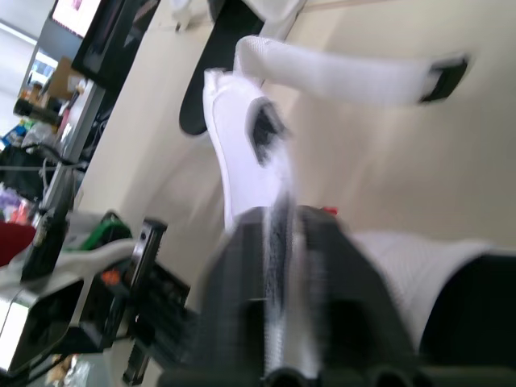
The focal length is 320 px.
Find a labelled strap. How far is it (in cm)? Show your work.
Position in the image: (357, 80)
Edge pixels: (235, 63), (458, 82)
Size in pixels = √((458 − 235)² + (82 − 63)²) = 224 px
Physical size ≈ 10.7 cm
Depth = focal length × physical size / size in pixels = 320 × 10.7 / 224 = 15.3 cm
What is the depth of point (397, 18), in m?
0.19
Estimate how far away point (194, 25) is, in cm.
44.4
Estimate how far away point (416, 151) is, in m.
0.16
